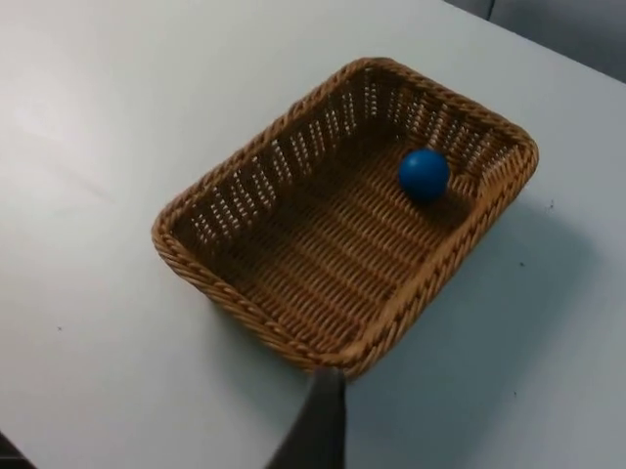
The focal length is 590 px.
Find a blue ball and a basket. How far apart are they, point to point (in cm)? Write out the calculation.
Blue ball: at (424, 171), depth: about 51.7 cm
Basket: at (300, 234), depth: about 51.9 cm
Difference in the image plane: about 12.1 cm
Depth difference = 51.9 - 51.7 = 0.2 cm
Straight-line distance = sqrt(difference in the image plane^2 + depth difference^2) = sqrt(12.1^2 + 0.2^2) = 12.1 cm
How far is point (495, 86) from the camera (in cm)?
66.1
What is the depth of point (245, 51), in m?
0.67
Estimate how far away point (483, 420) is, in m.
0.43
